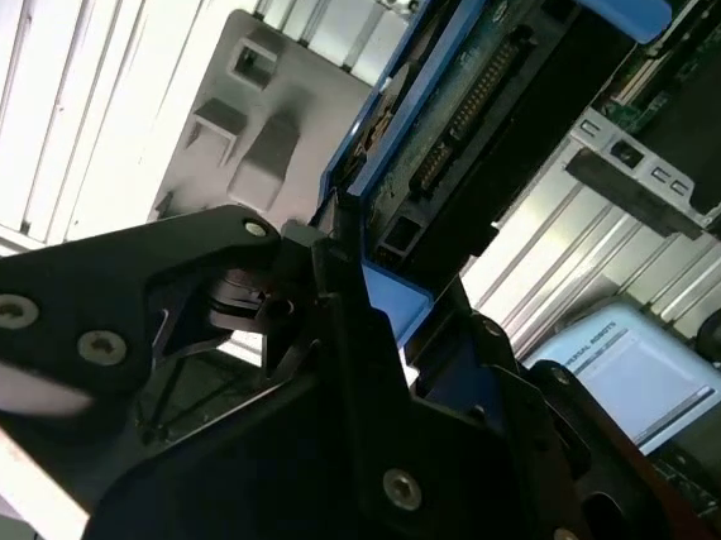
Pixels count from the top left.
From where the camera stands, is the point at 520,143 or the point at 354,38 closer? The point at 520,143.
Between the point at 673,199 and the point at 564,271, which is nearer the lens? The point at 673,199.
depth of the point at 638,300 21 inches.
